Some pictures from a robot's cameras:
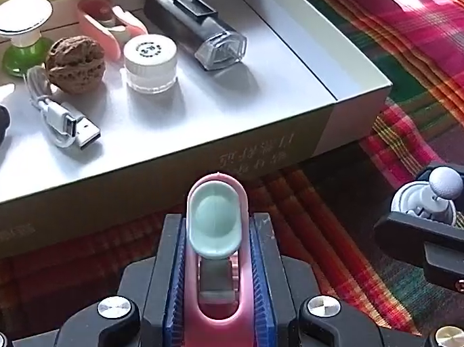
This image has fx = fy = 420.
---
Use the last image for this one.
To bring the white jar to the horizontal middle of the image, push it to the right.
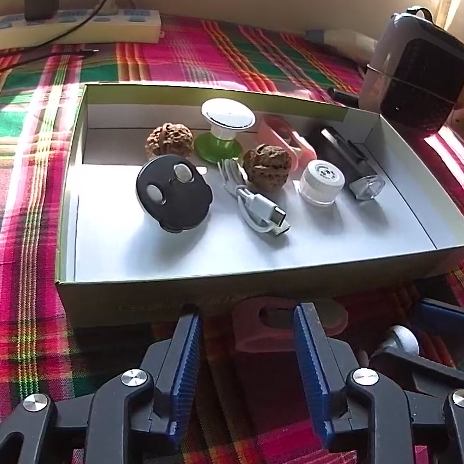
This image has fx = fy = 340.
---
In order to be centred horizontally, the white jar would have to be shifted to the left.
